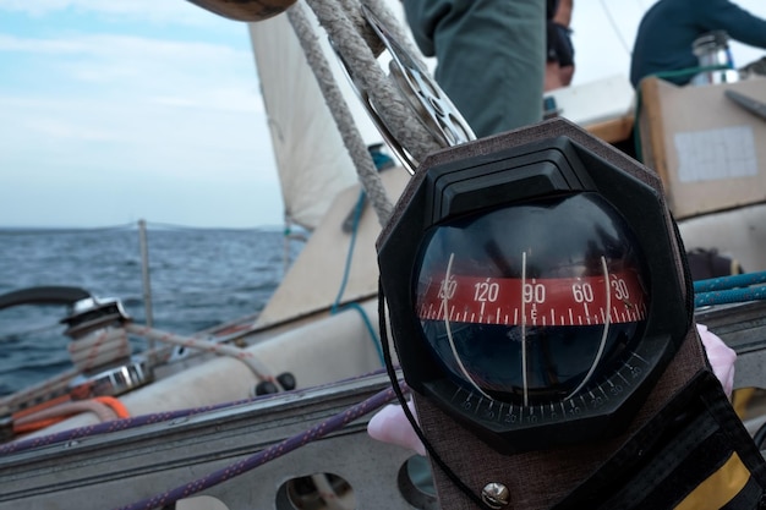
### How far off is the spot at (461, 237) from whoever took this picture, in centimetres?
Estimated at 42.4cm.

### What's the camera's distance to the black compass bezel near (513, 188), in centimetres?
41.0cm or so.

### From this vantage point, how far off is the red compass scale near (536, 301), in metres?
It's roughly 0.417m from the lens.

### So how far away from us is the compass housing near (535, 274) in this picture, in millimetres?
Around 417mm.

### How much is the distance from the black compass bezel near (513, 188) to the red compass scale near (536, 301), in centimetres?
4.4cm or so.

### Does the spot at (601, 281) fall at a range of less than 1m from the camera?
yes

